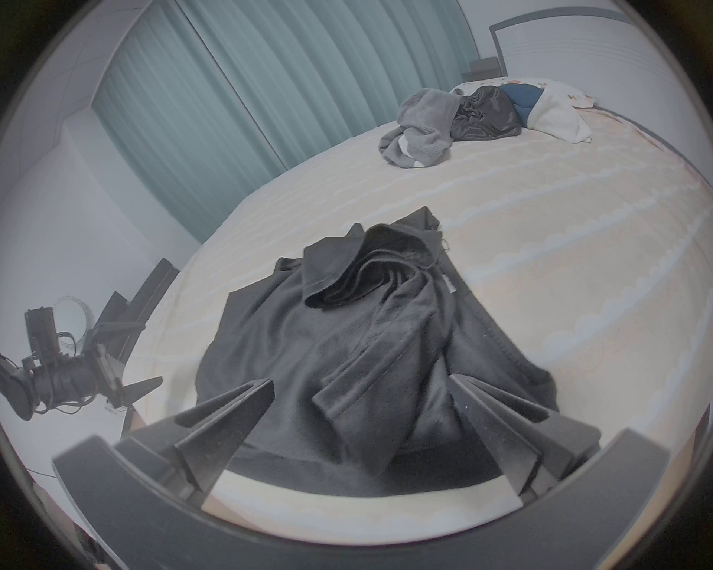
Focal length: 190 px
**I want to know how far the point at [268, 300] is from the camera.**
18.7 cm

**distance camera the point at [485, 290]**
12.7 cm

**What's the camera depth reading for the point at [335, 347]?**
12.3 cm

